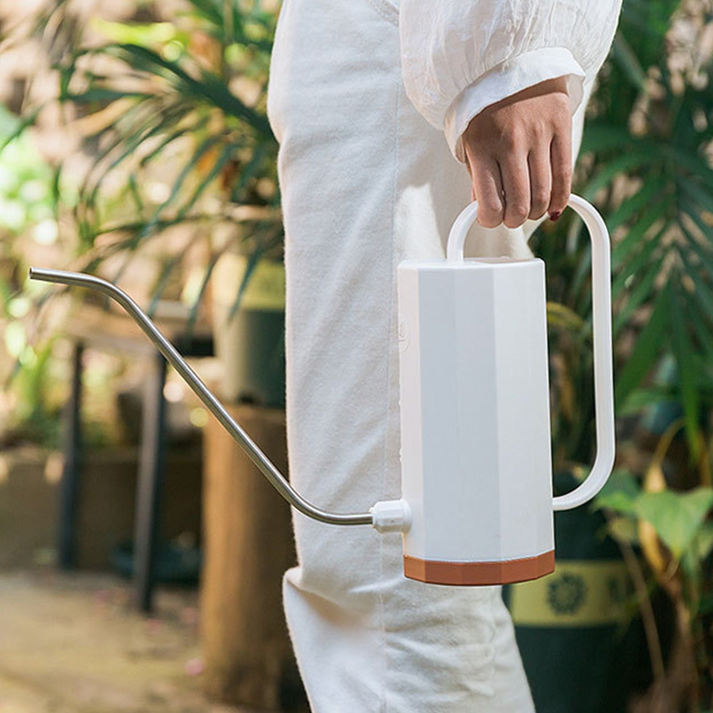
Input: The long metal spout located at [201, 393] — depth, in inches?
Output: 56.4
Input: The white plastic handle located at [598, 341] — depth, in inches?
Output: 59.8
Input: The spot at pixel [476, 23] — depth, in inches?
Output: 55.8
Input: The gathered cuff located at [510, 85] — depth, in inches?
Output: 56.2
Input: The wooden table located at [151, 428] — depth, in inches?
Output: 133.0
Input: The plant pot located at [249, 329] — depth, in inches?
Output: 109.2
